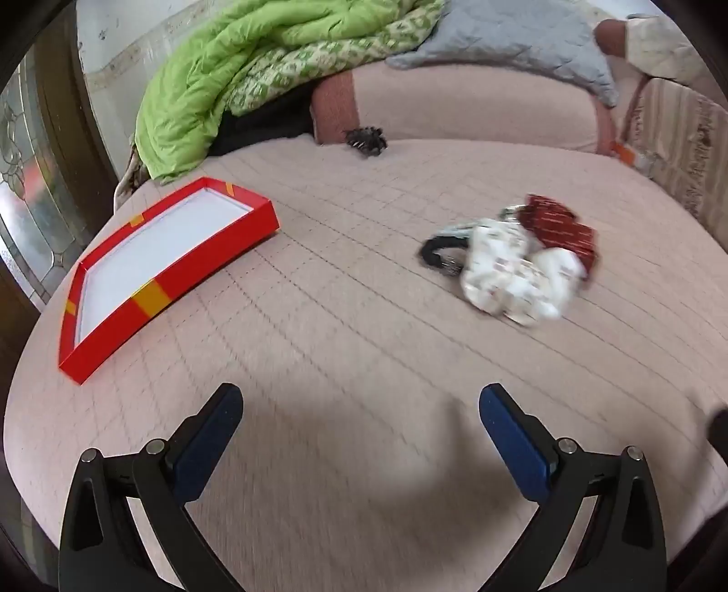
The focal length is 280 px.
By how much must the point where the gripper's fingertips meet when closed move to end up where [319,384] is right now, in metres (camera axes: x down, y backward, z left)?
(0.009, -0.020, 0.023)

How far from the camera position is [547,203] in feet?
0.55

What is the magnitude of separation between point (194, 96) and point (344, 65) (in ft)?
1.10

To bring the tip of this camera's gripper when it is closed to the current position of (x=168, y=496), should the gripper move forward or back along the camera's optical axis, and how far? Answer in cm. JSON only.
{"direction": "back", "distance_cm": 8.8}

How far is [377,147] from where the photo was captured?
15.37 inches

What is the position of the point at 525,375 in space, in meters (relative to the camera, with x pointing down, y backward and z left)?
(0.040, -0.137, -0.094)

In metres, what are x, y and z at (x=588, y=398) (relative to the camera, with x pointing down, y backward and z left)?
(0.055, -0.117, -0.132)

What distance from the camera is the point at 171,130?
0.42m

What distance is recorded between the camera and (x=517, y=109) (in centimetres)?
43.9

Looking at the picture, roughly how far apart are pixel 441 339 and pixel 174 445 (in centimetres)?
14.7

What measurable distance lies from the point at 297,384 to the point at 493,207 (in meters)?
0.27

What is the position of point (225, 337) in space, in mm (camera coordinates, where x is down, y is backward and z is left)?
(23, -180, 96)

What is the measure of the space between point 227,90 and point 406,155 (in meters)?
0.48

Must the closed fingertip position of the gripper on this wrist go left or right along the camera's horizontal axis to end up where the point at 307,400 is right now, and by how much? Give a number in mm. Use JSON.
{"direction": "left", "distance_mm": 29}

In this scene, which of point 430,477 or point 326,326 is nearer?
point 430,477

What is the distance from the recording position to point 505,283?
153 mm

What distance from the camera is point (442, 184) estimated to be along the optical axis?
0.31 meters

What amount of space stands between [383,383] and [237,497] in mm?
100

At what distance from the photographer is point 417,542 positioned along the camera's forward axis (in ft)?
0.28

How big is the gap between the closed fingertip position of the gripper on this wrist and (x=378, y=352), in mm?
33

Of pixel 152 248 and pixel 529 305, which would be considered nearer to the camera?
pixel 529 305

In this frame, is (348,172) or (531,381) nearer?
(531,381)

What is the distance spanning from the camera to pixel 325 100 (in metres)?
0.48

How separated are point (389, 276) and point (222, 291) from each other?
0.14 metres

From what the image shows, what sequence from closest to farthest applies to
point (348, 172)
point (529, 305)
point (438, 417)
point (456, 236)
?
point (438, 417) → point (529, 305) → point (456, 236) → point (348, 172)

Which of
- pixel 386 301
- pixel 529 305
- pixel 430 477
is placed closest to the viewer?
pixel 430 477

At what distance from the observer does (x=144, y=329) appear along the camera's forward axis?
0.625ft
